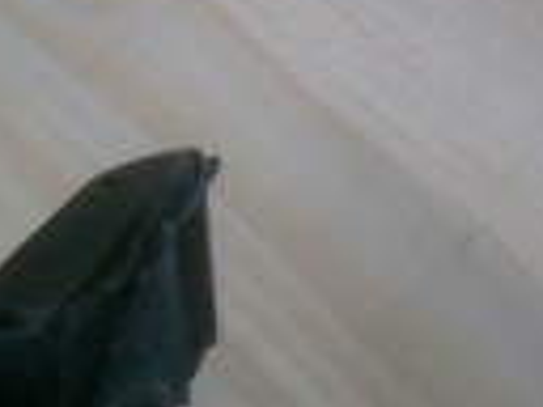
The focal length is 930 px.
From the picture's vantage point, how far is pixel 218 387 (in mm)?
129

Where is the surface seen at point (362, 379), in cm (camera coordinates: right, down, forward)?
(1.3, 2.3, 12.4)

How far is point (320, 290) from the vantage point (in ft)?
0.423

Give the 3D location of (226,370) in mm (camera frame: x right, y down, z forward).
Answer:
(-5, 22, 129)

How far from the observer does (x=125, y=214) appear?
0.273 feet

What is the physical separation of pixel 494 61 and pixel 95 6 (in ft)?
0.207

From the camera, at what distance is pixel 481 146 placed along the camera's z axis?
12.9cm

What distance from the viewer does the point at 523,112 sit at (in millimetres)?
129

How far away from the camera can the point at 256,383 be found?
12.8 centimetres

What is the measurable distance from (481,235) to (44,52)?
7.3 cm

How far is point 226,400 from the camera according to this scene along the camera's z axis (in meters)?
0.128

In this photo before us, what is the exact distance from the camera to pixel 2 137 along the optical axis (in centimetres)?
14.7

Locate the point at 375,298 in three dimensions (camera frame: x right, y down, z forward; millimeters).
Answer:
(15, 13, 127)

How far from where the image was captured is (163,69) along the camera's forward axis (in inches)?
5.68

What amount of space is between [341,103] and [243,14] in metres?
0.022
